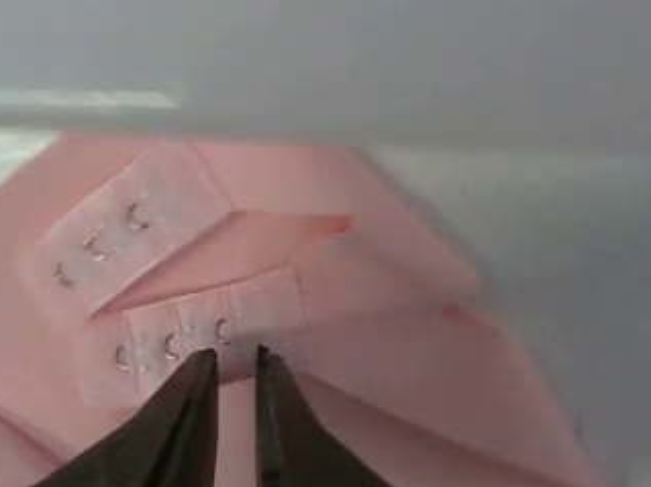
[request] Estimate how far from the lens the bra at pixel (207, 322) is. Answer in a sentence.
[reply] Seen from the camera, the bra at pixel (207, 322) lies at a depth of 153 mm.
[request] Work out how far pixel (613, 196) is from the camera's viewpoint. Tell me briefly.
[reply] Pixel (613, 196) appears at a camera distance of 146 mm.
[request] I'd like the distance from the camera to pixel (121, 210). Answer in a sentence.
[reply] Relative to the camera, pixel (121, 210) sits at a depth of 150 mm.
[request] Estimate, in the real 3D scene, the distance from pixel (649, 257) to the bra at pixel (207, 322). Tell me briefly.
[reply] Straight-line distance, pixel (649, 257) to the bra at pixel (207, 322): 82 mm.
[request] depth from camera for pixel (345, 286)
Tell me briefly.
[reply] The depth at pixel (345, 286) is 150 mm.
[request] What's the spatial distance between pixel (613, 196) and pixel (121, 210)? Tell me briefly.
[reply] From pixel (613, 196) to pixel (121, 210) it is 90 mm.
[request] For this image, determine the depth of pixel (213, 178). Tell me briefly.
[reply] Along the camera's viewing axis, pixel (213, 178) is 148 mm out.
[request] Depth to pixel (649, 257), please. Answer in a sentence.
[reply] As far as I can tell, pixel (649, 257) is 148 mm from the camera.
